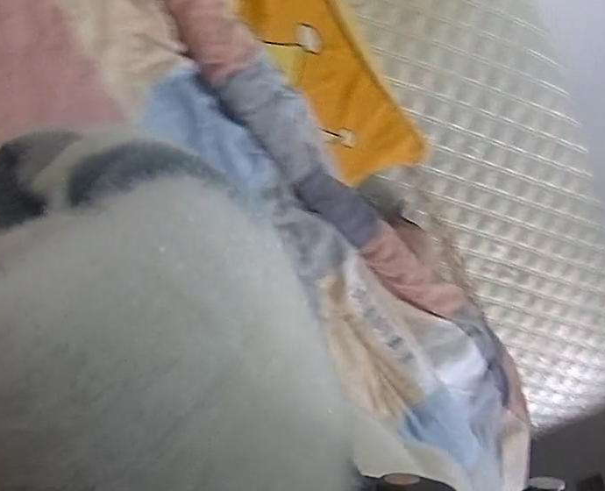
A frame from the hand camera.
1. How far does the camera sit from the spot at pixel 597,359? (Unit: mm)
About 1585 mm
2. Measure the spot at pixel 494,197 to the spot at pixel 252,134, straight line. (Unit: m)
About 0.74 m
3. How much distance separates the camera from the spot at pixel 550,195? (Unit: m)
About 1.36 m
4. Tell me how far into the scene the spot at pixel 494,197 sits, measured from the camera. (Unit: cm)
About 135 cm
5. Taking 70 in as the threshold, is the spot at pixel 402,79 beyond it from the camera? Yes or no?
No
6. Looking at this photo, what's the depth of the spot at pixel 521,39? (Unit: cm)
About 121 cm
